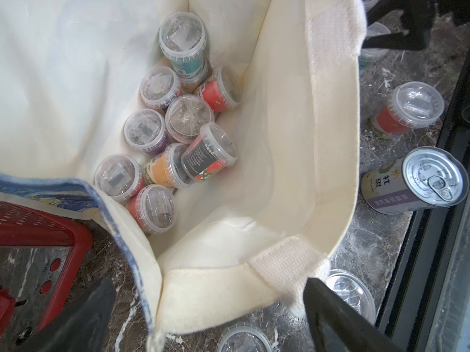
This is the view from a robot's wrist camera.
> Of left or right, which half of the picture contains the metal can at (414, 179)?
right
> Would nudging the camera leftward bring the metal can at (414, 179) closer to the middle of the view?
no
